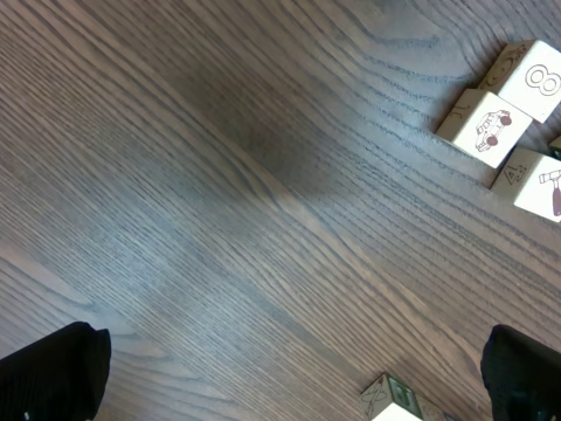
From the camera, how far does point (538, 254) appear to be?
0.252m

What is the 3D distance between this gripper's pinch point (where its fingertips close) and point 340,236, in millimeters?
164

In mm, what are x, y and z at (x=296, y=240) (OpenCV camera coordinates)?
(11, 20, 255)

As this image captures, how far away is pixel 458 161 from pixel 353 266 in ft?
0.311

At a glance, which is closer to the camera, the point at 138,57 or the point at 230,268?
the point at 138,57

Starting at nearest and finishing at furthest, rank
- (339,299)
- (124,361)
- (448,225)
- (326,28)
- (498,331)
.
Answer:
(498,331) → (326,28) → (448,225) → (339,299) → (124,361)

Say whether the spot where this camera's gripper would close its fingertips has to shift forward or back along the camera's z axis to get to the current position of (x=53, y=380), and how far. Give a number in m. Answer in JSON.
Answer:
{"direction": "back", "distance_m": 0.019}

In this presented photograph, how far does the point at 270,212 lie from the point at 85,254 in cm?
13.4

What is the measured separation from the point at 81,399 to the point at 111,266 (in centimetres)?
19.6

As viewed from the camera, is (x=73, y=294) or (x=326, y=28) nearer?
(x=326, y=28)

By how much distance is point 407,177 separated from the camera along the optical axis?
23.8 cm

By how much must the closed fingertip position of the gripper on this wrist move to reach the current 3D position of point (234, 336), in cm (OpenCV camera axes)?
(-3.4, 6.0, 18.8)

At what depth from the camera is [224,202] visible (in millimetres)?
248

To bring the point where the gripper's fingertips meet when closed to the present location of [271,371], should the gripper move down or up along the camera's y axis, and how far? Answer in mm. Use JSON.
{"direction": "down", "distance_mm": 91}

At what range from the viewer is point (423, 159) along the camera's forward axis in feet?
0.766

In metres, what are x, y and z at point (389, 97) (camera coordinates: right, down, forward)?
(0.064, -0.066, 0.222)

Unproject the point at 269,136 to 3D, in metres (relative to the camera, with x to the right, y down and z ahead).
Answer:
(-0.007, -0.045, 0.233)

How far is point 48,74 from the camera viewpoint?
8.88 inches

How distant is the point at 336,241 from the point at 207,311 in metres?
0.107

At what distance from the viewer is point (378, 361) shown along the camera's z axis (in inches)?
11.27

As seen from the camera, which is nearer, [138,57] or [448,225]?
[138,57]

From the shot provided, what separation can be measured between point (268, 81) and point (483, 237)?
0.564 feet

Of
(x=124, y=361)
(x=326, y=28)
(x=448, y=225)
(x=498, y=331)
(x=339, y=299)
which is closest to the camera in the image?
(x=498, y=331)

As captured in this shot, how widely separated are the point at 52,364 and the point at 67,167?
20.1 centimetres

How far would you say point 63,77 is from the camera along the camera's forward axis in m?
0.226

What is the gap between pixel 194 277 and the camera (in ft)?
0.878

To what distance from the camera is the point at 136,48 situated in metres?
0.219
